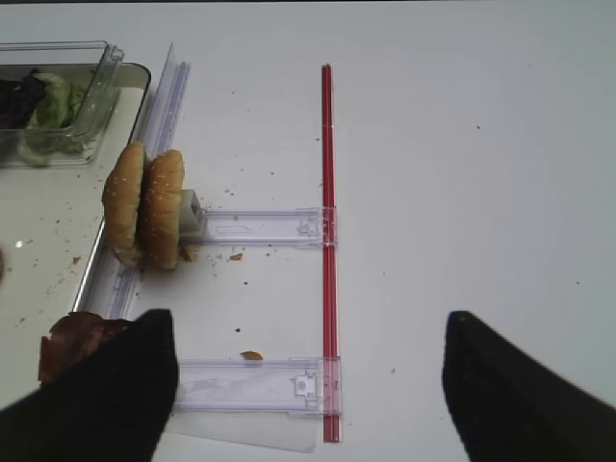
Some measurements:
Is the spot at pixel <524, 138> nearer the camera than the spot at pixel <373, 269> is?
no
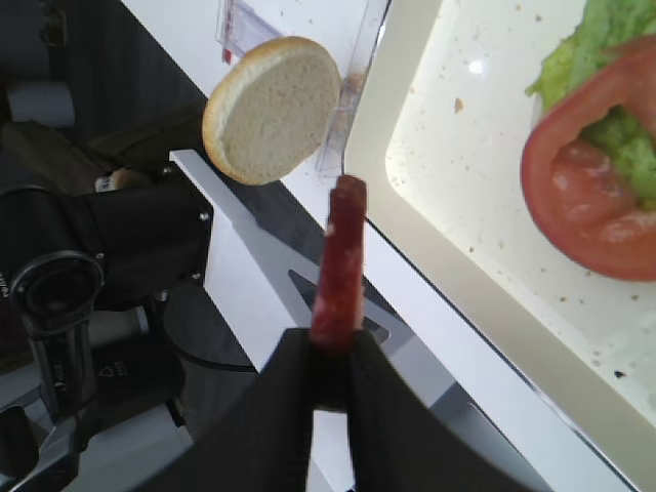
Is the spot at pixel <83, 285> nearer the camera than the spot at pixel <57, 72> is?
yes
